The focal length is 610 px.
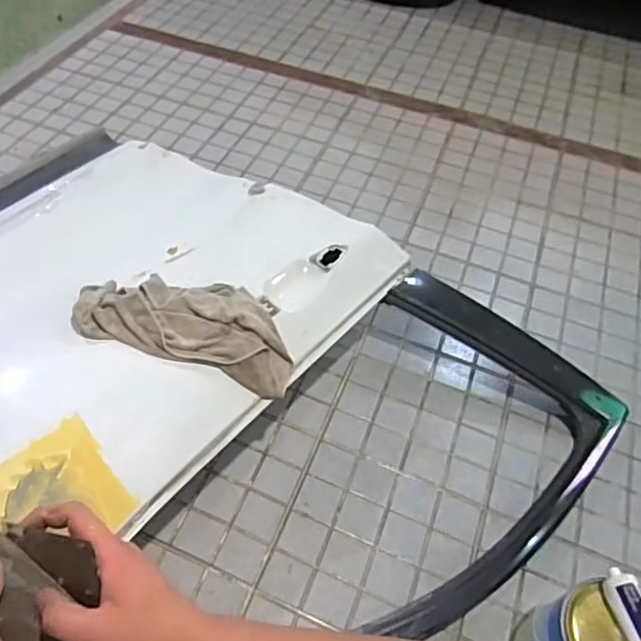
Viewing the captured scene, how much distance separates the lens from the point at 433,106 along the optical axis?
2301 mm

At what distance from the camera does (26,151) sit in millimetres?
1727

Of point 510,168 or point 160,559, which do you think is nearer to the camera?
point 160,559

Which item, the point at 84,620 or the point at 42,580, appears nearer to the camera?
the point at 84,620

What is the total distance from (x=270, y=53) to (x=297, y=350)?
1.700 m

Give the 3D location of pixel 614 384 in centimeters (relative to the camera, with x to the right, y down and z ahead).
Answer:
(64.8, 15.0, 148.9)

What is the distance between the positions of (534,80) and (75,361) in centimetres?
227.5

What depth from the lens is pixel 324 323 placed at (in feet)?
3.788

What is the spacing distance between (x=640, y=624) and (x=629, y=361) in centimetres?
79.0

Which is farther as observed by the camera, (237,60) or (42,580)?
(237,60)

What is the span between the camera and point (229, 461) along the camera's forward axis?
1.120 m

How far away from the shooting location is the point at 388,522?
110.2 centimetres

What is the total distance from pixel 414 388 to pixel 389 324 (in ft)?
0.591

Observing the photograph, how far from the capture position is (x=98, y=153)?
1526mm

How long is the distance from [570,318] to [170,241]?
1001 mm

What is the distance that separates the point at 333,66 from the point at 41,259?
1.608 metres

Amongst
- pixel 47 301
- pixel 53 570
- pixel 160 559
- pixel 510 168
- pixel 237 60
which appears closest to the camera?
pixel 53 570

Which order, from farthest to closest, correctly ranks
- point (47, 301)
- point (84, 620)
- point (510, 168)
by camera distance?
point (510, 168), point (47, 301), point (84, 620)

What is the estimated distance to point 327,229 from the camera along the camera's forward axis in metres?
1.280

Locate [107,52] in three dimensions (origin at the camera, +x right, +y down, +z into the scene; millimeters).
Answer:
(-816, -1017, 2277)

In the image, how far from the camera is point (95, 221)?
124.2 centimetres

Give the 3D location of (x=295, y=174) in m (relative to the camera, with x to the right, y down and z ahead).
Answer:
(-0.084, -0.425, 1.823)

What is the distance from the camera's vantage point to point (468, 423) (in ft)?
4.269
